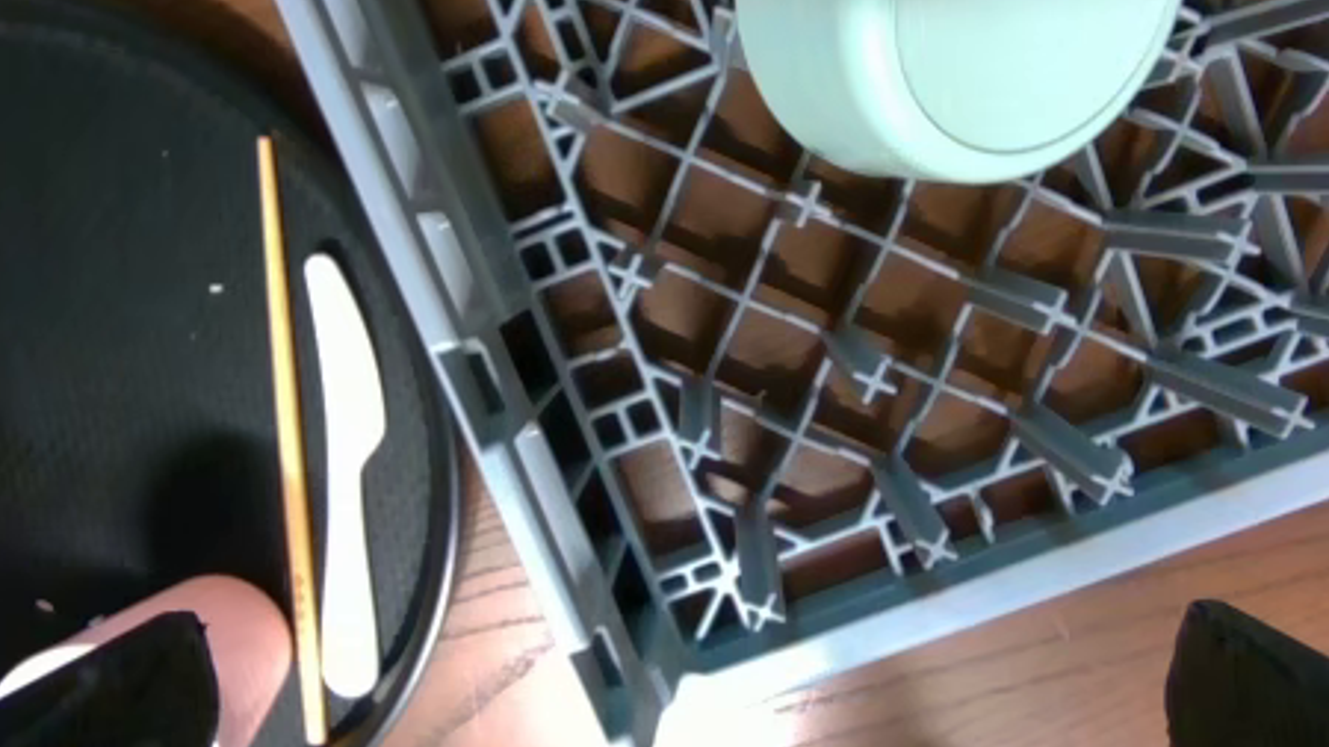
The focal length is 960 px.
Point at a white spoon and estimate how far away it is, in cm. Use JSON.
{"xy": [347, 355], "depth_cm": 35.8}
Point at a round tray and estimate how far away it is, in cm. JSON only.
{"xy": [13, 352], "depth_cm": 36.7}
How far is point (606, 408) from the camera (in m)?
0.348
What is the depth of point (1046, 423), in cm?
34.1
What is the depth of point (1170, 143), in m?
0.323
